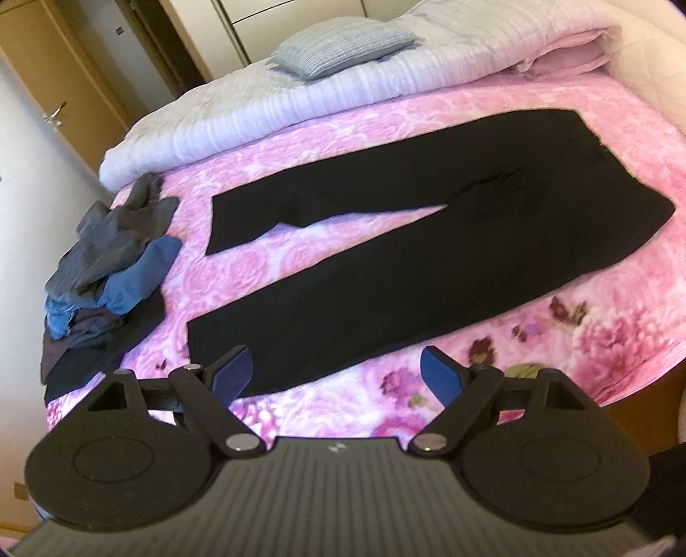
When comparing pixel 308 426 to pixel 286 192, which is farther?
pixel 286 192

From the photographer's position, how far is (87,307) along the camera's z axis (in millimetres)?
585

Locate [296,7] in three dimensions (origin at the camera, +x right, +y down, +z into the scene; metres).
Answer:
(-0.265, -1.868, 1.617)

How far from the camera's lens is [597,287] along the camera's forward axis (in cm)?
39.3

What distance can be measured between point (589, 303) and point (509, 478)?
49.8cm

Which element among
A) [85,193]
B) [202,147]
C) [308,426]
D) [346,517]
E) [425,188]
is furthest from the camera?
[85,193]

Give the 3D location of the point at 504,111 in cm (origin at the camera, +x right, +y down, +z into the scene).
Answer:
(46.0, -45.3, 69.8)

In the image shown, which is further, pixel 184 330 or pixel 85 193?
pixel 85 193

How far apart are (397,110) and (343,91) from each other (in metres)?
0.163

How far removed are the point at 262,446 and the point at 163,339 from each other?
0.663 m

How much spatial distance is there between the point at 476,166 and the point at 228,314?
1.975ft

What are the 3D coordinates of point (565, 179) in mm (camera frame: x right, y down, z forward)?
(492, -212, 532)

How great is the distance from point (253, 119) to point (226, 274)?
50.5cm

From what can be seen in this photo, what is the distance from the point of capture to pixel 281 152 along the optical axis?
32.85 inches

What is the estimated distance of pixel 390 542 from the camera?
3.6 cm

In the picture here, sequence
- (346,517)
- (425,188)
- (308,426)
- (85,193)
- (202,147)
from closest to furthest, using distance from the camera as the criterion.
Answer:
(346,517), (308,426), (425,188), (202,147), (85,193)

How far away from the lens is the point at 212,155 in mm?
949

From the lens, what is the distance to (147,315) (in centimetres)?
63.6

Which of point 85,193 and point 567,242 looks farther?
point 85,193

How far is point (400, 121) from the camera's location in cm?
76.8

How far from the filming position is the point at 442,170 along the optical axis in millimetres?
637

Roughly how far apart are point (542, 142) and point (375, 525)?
81.8 centimetres

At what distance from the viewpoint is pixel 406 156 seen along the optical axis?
0.686 m
